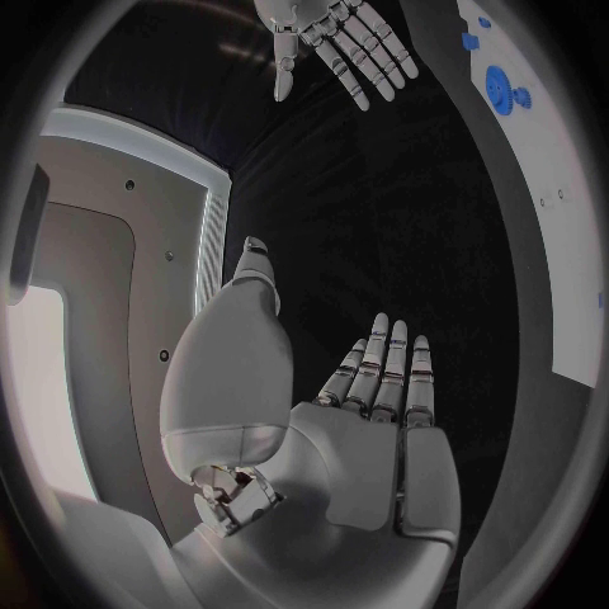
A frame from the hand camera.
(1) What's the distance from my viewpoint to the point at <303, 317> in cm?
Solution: 73.4
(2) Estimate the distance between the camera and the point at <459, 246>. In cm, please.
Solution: 39.1
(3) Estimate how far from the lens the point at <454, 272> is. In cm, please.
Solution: 40.2
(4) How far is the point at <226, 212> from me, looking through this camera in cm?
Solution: 127.4
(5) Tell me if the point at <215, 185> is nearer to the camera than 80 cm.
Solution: nope
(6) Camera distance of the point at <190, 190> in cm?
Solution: 107.7
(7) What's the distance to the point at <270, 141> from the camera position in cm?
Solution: 99.3
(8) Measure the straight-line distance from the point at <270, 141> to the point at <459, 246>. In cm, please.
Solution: 121.9
